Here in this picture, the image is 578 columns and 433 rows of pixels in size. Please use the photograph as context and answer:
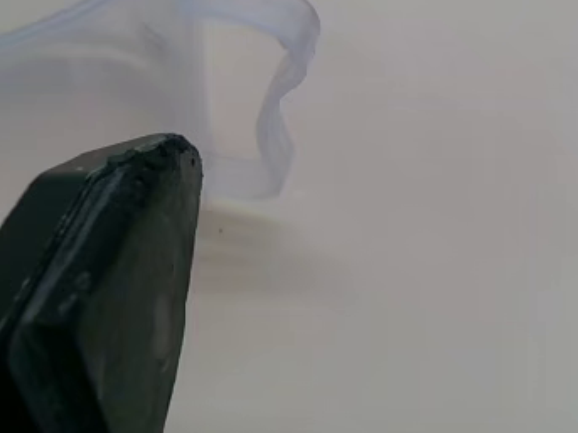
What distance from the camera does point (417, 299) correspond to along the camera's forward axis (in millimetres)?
175

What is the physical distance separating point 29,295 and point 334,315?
11.5 cm

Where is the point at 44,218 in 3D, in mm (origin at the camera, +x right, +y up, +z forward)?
(-24, 0, 71)

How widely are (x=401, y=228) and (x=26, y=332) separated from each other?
13.4cm

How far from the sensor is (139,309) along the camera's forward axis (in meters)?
0.074

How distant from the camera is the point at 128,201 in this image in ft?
0.243

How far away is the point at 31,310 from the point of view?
6.1cm

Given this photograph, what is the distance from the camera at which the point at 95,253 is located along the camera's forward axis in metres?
0.067

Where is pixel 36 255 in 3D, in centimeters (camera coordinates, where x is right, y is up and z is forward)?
(-2.3, -0.3, 6.6)

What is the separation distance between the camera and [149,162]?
3.26 inches

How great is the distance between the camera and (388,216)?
18.4 cm

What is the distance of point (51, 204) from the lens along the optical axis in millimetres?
73

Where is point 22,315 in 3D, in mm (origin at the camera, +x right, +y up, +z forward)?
(-23, -8, 61)

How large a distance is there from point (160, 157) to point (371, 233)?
0.341 feet

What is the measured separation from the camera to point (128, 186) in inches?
2.99
